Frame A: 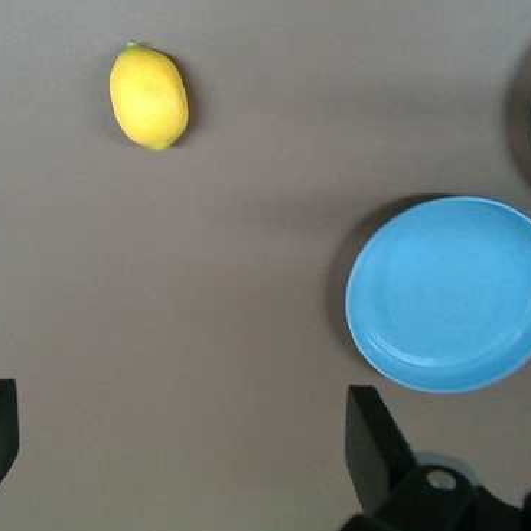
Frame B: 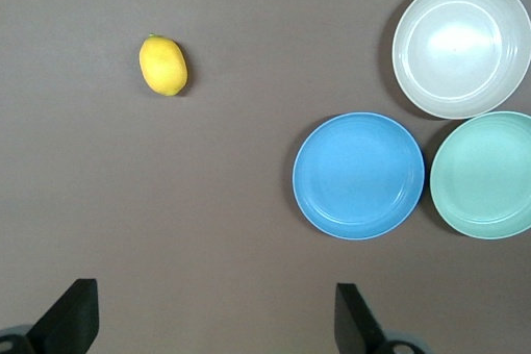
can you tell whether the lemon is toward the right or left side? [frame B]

Left

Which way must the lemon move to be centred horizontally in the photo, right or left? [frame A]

Right

